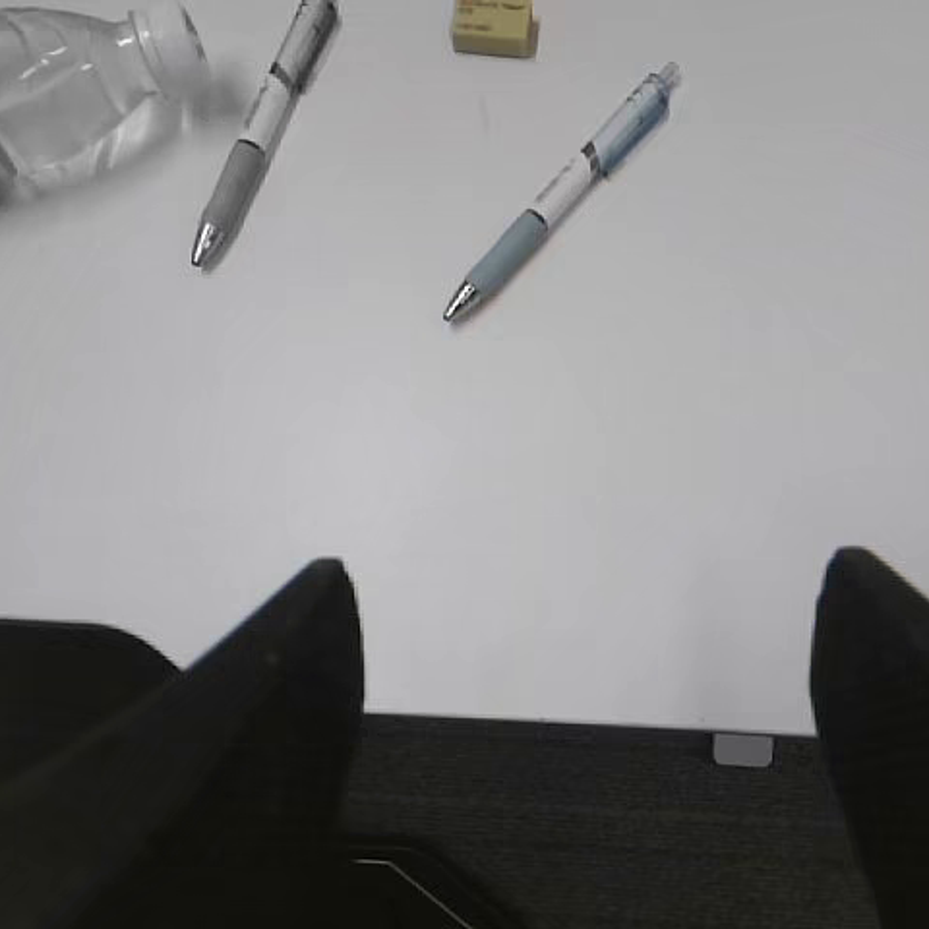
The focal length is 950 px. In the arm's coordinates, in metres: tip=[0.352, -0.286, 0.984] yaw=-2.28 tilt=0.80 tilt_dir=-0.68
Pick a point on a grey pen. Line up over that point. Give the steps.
Grey pen: pixel (645, 107)
Going straight down, the gripper lands at: (604, 730)
Offset right in the image ~ 0.022 m
Offset up in the image ~ 0.239 m
Image right, in the arm's axes = (cos(yaw), sin(yaw)) = (cos(-2.28), sin(-2.28)) = (-0.651, -0.759)
Image up, in the arm's axes = (-sin(yaw), cos(yaw)) = (0.759, -0.651)
Move = offset right * image right + offset up * image up = 0.022 * (-0.651, -0.759) + 0.239 * (0.759, -0.651) = (0.167, -0.172) m
New position = tip + move = (0.352, -0.286) + (0.167, -0.172) = (0.519, -0.458) m
Distance to move = sqrt(0.167**2 + (-0.172)**2) = 0.240 m
Lined up before the move (within 0.02 m)? 0.240 >= 0.02, so no
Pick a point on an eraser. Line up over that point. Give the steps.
Eraser: pixel (490, 28)
Going straight down, the gripper lands at: (604, 730)
Offset right in the image ~ -0.041 m
Offset up in the image ~ 0.276 m
Image right, in the arm's axes = (cos(yaw), sin(yaw)) = (cos(-2.28), sin(-2.28)) = (-0.651, -0.759)
Image up, in the arm's axes = (-sin(yaw), cos(yaw)) = (0.759, -0.651)
Move = offset right * image right + offset up * image up = -0.041 * (-0.651, -0.759) + 0.276 * (0.759, -0.651) = (0.236, -0.149) m
New position = tip + move = (0.352, -0.286) + (0.236, -0.149) = (0.588, -0.435) m
Distance to move = sqrt(0.236**2 + (-0.149)**2) = 0.279 m
Lined up before the move (within 0.02 m)? 0.279 >= 0.02, so no
